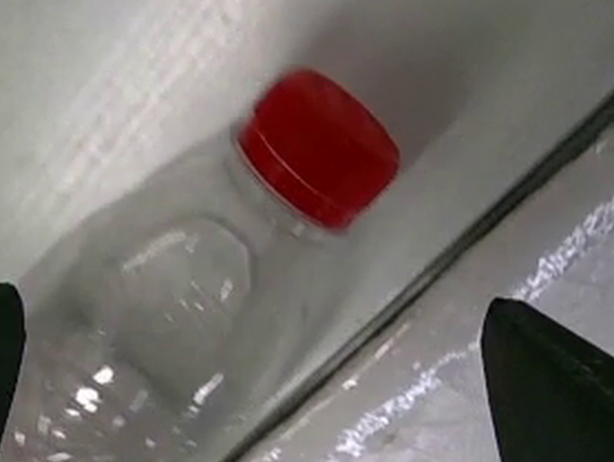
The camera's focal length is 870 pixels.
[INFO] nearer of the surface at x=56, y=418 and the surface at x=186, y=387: The surface at x=56, y=418.
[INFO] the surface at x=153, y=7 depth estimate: 21cm.
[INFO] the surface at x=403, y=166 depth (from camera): 21cm.
